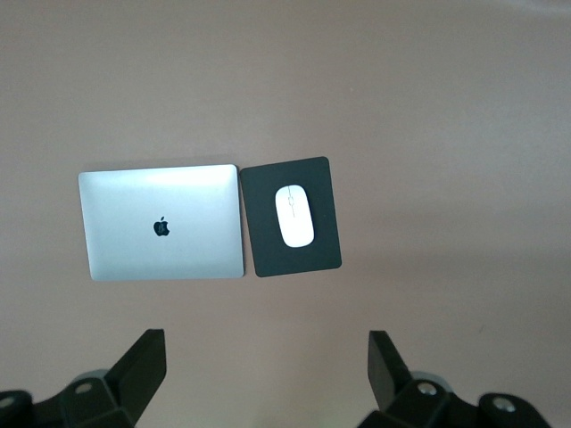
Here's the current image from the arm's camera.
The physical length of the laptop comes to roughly 0.304 meters.
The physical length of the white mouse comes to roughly 0.114 meters.
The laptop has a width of 0.209 meters.
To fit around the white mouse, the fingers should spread 0.058 meters.
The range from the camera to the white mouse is 0.621 meters.
